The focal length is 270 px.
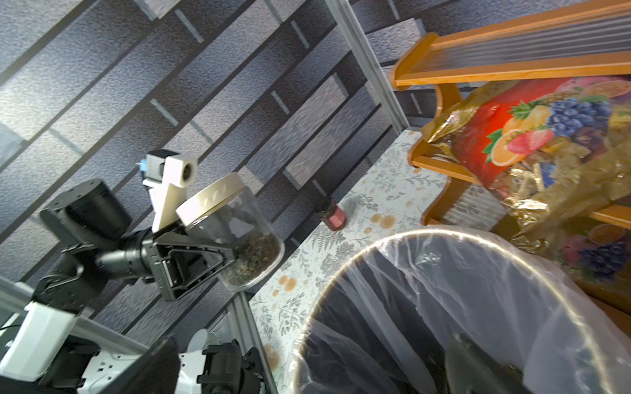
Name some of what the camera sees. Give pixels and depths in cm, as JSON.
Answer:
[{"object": "yanked lid", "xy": [211, 198], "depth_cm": 29.6}, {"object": "jar", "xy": [250, 223], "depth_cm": 32.1}]

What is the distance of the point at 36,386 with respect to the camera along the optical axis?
361mm

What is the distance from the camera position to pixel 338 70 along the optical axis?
0.784 meters

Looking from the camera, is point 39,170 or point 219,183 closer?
point 219,183

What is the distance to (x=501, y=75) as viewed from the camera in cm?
30.2

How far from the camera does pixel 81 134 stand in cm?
57.0

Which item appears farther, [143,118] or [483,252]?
[143,118]

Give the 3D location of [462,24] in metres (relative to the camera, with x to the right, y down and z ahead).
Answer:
(0.287, -0.317, 0.539)

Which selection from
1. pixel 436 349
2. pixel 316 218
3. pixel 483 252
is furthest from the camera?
pixel 316 218

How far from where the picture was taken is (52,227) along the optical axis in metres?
0.306

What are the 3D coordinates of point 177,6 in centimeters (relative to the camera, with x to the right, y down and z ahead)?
(-29.9, -38.3, 57.6)

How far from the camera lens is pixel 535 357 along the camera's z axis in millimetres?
180

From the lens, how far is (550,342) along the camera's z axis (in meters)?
0.170

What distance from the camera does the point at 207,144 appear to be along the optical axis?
2.247 ft

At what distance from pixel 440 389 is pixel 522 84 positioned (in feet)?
1.317

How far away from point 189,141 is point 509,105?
64.2 centimetres

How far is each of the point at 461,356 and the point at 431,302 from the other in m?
0.243

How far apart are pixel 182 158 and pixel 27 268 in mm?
611
